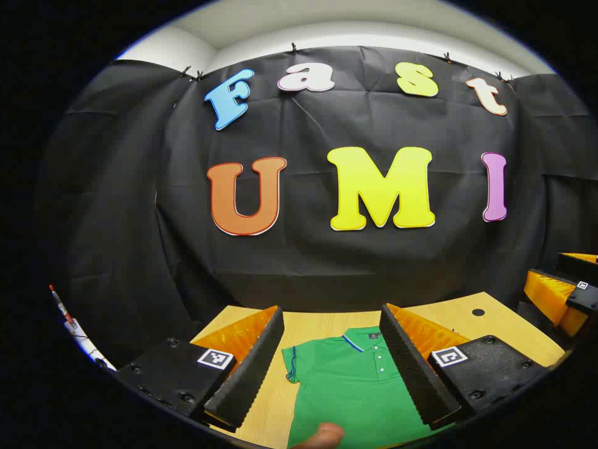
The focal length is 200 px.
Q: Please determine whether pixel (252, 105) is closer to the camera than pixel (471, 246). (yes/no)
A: No.
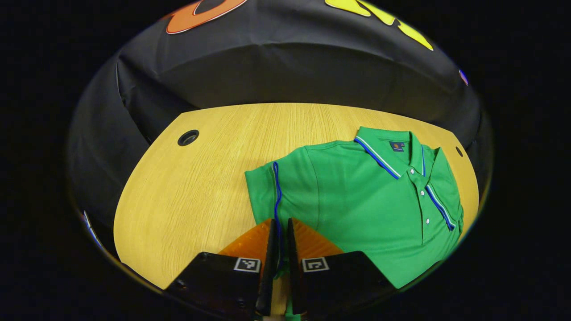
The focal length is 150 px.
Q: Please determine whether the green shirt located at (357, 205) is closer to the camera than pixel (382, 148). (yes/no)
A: Yes.
